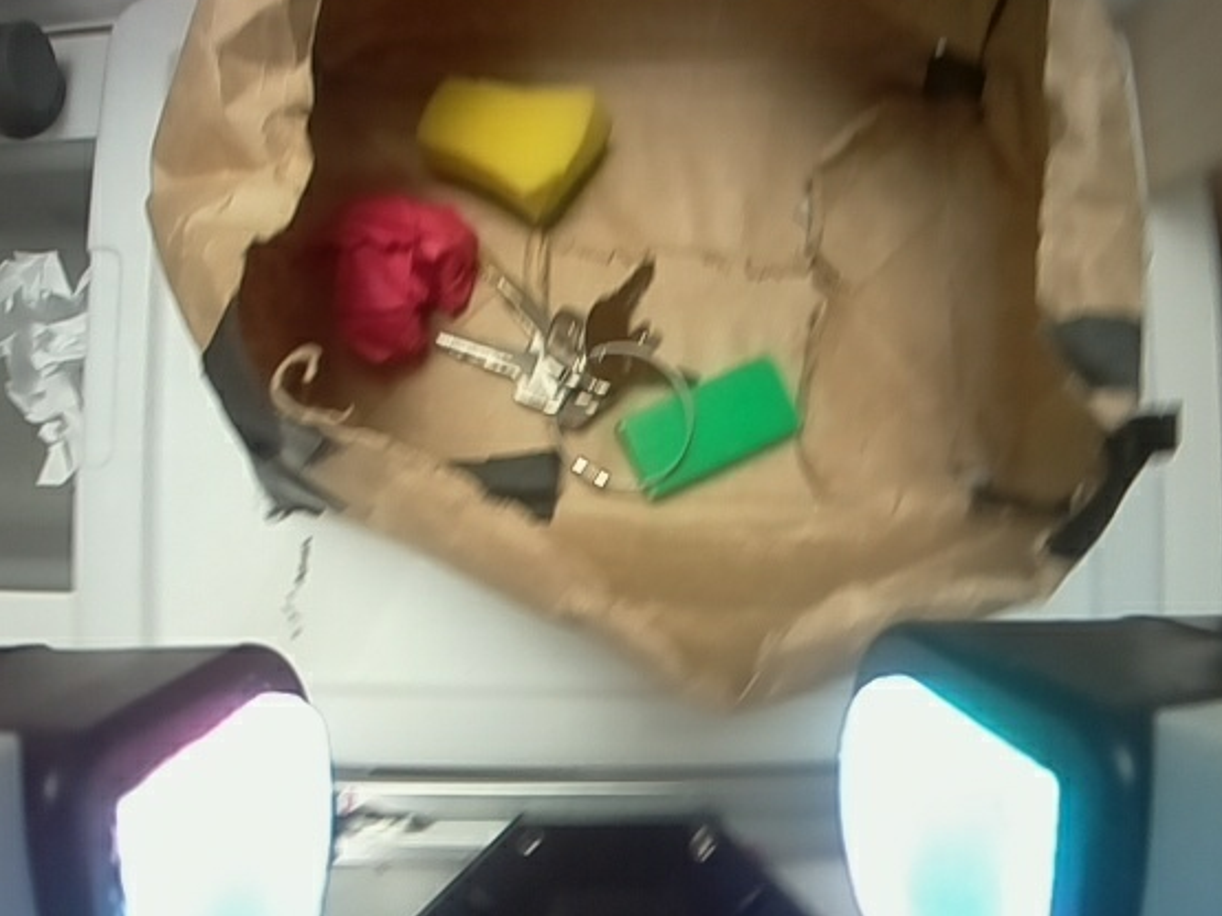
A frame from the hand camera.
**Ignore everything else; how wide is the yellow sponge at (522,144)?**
3.7 centimetres.

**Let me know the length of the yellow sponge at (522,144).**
5.9 centimetres.

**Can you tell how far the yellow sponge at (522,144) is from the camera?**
24.1 centimetres.

